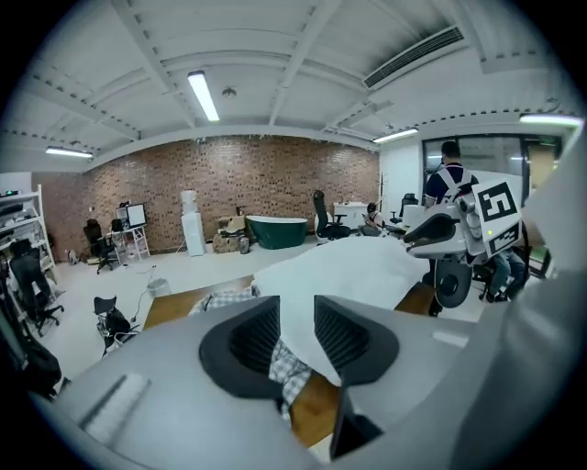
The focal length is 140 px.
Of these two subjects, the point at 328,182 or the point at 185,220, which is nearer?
the point at 185,220

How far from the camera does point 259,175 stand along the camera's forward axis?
9.794ft

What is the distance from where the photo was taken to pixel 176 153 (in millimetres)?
2232

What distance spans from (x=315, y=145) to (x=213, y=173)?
260.6cm

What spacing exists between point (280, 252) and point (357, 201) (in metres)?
3.00

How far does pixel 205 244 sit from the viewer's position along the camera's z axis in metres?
2.60

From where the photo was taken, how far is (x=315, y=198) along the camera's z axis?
95.57 inches

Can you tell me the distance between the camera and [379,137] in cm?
337.2

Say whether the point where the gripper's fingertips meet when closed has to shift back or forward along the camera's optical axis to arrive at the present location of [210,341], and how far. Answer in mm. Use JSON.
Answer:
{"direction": "back", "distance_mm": 67}

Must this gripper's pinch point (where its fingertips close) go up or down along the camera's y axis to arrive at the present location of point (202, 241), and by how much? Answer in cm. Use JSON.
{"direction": "down", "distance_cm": 20.8}

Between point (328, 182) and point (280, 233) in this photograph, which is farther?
point (328, 182)

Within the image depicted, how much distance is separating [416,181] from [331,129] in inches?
110.81

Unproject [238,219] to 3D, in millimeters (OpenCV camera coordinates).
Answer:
(-1135, -180, 2650)

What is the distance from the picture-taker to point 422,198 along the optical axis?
3101 millimetres

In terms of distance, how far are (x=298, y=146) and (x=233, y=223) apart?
2.41 metres

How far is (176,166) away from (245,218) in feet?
6.36

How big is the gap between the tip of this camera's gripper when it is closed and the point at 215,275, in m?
2.18

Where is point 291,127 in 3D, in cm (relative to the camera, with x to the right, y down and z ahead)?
(-12.1, -250.3, 298.3)

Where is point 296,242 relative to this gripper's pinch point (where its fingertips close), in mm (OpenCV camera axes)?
(5, 243, 2837)

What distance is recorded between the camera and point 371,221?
299.8 centimetres

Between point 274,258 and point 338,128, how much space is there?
3.52 m

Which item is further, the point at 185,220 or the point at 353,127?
the point at 353,127

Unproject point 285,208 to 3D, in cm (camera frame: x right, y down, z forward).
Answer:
(-25.2, -48.7, 334.6)

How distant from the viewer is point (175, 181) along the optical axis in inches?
92.13

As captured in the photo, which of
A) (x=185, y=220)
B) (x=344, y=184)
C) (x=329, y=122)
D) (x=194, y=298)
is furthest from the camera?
(x=344, y=184)

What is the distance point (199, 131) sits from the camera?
230.2 cm

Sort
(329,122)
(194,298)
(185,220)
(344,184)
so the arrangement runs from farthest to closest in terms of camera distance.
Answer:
(344,184), (329,122), (185,220), (194,298)
